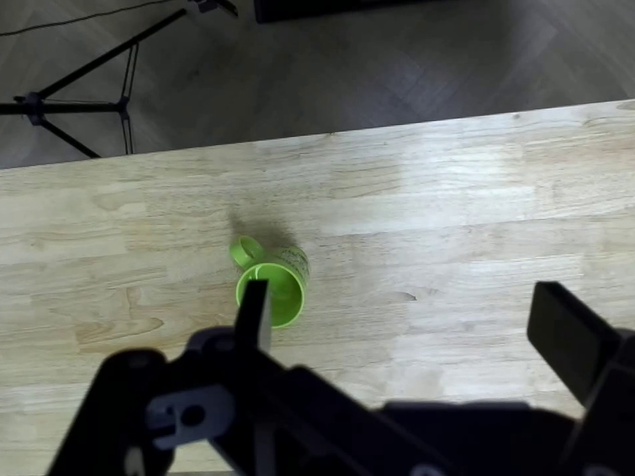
**Work out how much farther the spot at 411,103 lies from the camera than the spot at 321,273 does.**
About 591 mm.

**Give the 3D distance separating the tripod at 36,105 and the spot at 606,34.**
About 1296 mm.

**What depth would a depth sensor at the camera report for the tripod at 36,105?**
About 934 mm.

**How far away does the spot at 226,263 sit from the point where this was shot?**
About 689 mm.

